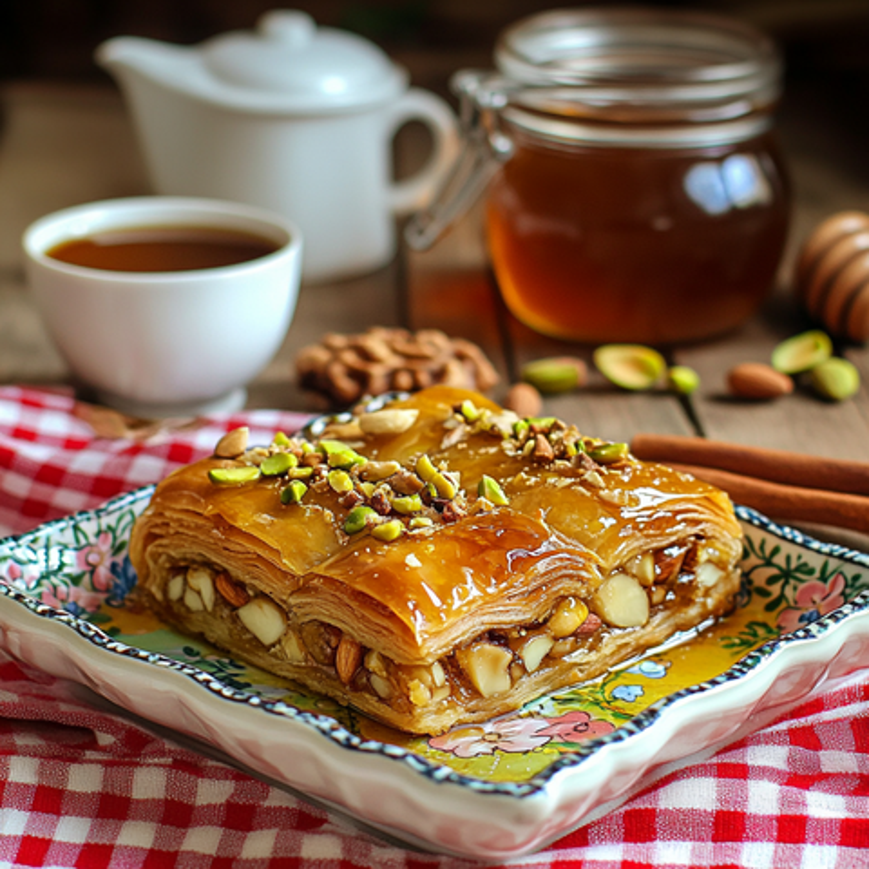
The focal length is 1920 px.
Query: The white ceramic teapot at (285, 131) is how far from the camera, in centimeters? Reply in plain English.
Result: From where the picture was taken, the white ceramic teapot at (285, 131) is about 71.4 cm away.
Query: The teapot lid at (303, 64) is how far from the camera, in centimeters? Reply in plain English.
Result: From where the picture was taken, the teapot lid at (303, 64) is about 71.2 cm away.
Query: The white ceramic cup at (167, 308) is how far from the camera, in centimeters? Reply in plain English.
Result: From where the picture was taken, the white ceramic cup at (167, 308) is about 60.2 cm away.
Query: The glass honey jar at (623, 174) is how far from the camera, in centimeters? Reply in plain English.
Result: From where the picture was taken, the glass honey jar at (623, 174) is about 63.9 cm away.
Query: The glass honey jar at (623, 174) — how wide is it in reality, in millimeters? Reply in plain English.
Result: The glass honey jar at (623, 174) has a width of 120 mm.
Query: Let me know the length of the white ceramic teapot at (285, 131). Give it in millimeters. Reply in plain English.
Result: Taking its longest dimension, the white ceramic teapot at (285, 131) measures about 137 mm.
